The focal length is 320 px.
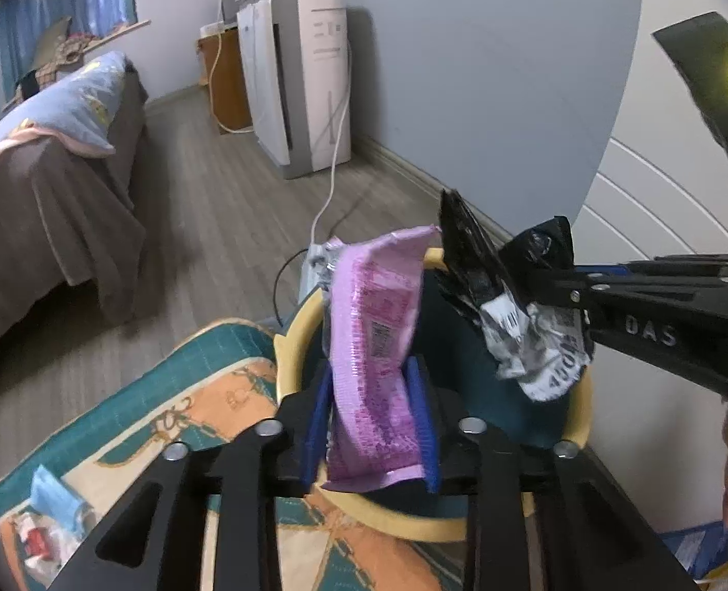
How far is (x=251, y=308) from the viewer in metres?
0.60

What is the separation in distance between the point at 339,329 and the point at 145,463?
0.802 ft

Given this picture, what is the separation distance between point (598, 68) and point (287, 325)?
1.789ft

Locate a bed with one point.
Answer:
(38, 181)

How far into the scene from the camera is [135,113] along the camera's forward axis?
1.10m

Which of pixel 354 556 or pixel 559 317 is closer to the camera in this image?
pixel 559 317

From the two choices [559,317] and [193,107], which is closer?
[559,317]

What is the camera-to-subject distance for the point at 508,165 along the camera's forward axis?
539 mm

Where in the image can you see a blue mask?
(58, 500)

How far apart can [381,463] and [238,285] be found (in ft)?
2.02

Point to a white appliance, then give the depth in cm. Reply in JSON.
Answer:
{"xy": [300, 78], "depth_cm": 69.1}

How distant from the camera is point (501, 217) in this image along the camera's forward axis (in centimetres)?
61.9

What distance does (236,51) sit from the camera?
0.95 meters

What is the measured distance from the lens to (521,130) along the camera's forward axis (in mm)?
469

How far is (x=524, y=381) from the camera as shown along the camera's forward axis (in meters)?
0.16

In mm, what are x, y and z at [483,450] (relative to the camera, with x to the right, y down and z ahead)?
(28, 37, 65)

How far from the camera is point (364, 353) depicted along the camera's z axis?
106mm

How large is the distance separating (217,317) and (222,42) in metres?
1.16

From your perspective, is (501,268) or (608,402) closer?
(501,268)

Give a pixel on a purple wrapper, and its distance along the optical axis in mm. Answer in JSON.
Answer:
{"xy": [372, 350], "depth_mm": 113}

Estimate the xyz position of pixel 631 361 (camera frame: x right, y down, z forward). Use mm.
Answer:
(334, 85, 286)
